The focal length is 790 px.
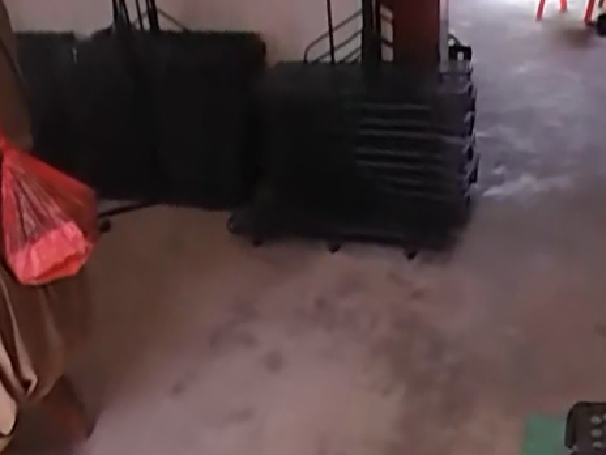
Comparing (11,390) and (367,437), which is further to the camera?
(367,437)

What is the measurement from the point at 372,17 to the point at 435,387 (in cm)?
133.6

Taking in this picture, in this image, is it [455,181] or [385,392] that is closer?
[385,392]

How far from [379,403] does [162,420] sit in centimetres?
48.3

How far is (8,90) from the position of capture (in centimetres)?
128.8

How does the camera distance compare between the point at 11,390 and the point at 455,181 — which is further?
the point at 455,181

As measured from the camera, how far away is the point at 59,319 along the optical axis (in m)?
1.443

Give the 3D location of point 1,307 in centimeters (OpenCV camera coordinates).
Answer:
(-46.1, 12.3, 121.8)

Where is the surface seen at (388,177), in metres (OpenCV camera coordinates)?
(0.244, -0.143, 2.237)

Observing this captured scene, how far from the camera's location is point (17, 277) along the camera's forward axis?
49.32 inches

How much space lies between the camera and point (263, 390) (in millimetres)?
1923

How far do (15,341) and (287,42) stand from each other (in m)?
1.559

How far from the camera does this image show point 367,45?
2538 millimetres

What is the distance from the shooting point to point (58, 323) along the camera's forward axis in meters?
1.440

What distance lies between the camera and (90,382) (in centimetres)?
201.3

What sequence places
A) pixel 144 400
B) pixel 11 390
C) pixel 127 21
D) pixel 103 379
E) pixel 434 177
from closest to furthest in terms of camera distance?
1. pixel 11 390
2. pixel 144 400
3. pixel 103 379
4. pixel 434 177
5. pixel 127 21

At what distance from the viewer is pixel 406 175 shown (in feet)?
7.371

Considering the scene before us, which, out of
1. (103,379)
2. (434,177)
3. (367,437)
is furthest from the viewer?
(434,177)

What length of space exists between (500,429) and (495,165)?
1426mm

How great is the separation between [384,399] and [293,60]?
4.309ft

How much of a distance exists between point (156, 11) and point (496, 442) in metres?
1.957

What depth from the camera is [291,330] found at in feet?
6.537

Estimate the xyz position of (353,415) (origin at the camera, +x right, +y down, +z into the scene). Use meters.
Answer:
(0.104, 0.388, 1.628)
